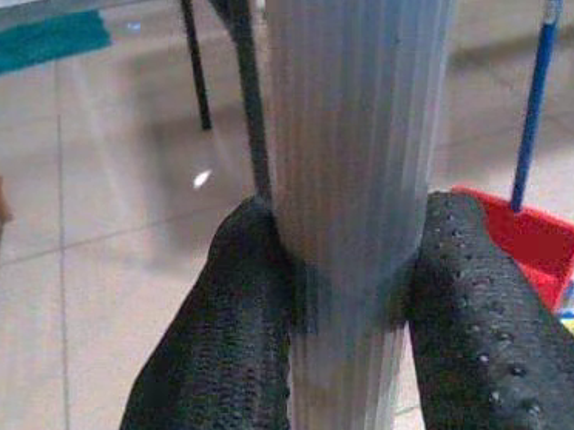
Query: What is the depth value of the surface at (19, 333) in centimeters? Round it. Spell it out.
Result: One hundred seven centimetres.
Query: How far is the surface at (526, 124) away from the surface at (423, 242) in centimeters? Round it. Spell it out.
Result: Ninety-three centimetres.
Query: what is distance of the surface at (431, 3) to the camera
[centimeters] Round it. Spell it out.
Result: Six centimetres.
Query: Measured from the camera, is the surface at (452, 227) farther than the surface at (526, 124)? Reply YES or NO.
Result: NO.
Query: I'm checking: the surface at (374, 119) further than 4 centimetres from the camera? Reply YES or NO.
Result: YES.
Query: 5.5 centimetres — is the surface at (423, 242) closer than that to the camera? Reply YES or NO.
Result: NO.
